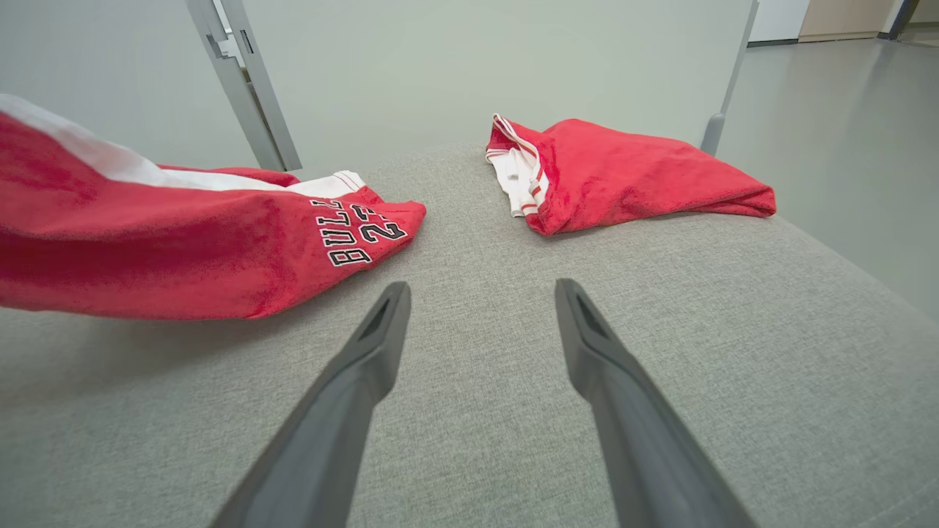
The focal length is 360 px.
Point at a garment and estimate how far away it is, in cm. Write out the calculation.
Location: (585, 174)
Endpoints: (496, 172), (772, 192)
Apparent size = √((772 - 496)² + (192 - 172)²) = 277 px
Actual size ≈ 23.6 cm
Depth = focal length · actual size / apparent size = 360 · 23.6 / 277 = 30.7 cm
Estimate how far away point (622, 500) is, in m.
0.062
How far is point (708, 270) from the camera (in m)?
0.244
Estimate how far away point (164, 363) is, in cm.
20.5
